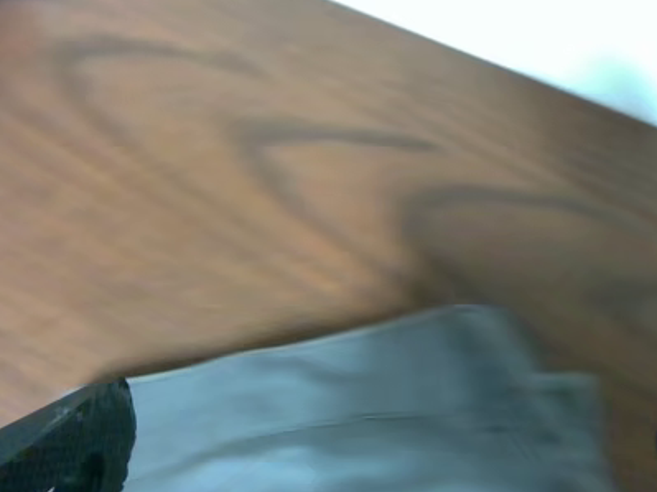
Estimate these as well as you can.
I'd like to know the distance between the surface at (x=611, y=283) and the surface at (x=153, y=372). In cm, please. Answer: Looks like 21.5 cm.
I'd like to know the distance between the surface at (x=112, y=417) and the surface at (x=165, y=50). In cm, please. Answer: Looks like 25.0 cm.
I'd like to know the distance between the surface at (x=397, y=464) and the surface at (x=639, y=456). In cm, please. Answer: Looks like 12.1 cm.
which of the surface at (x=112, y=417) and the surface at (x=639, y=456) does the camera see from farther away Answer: The more distant is the surface at (x=639, y=456).
